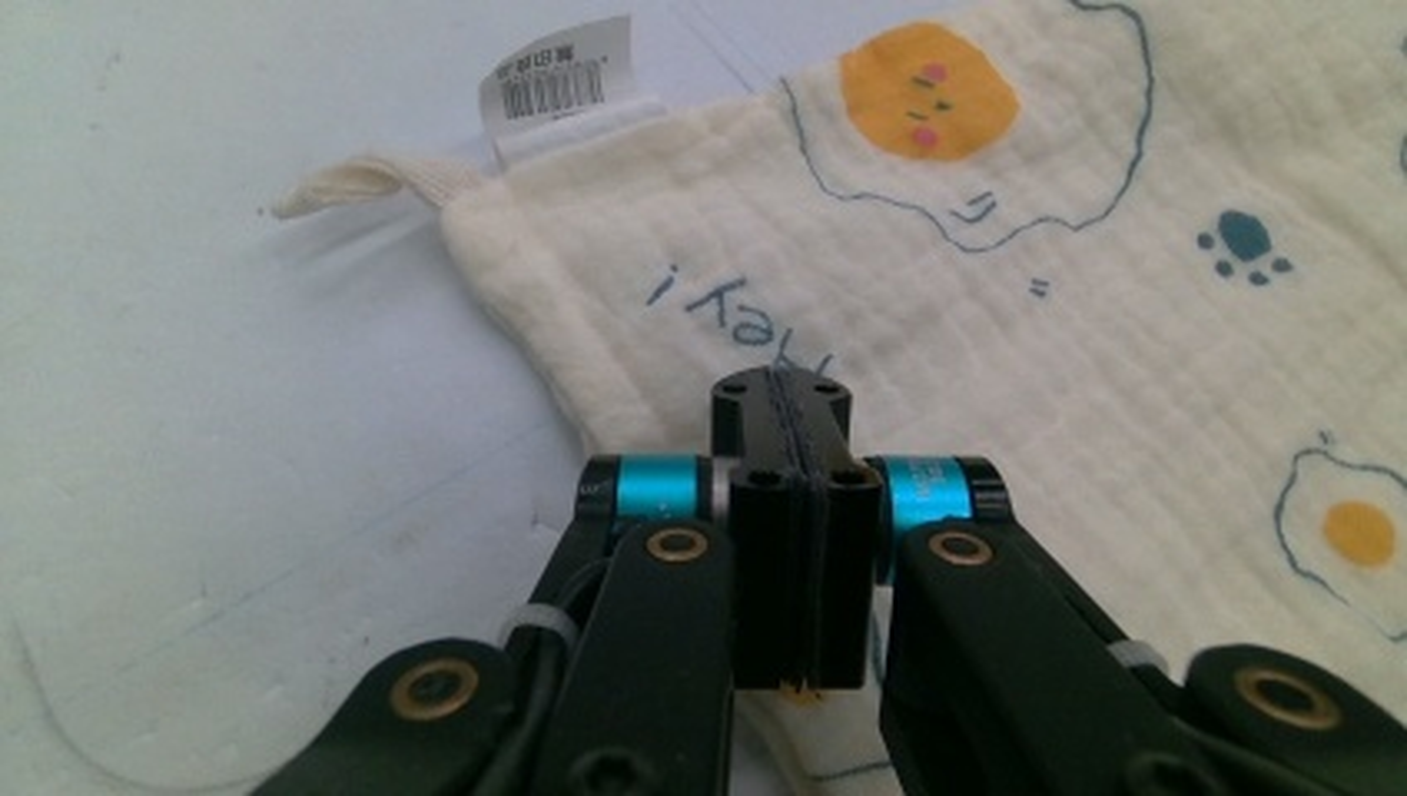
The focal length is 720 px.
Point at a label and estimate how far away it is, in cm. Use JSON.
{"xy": [565, 84], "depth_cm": 12.6}
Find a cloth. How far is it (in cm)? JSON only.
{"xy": [1080, 250], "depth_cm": 13.5}
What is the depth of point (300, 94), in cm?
14.1
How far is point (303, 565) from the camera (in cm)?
10.5
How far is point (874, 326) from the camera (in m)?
0.126
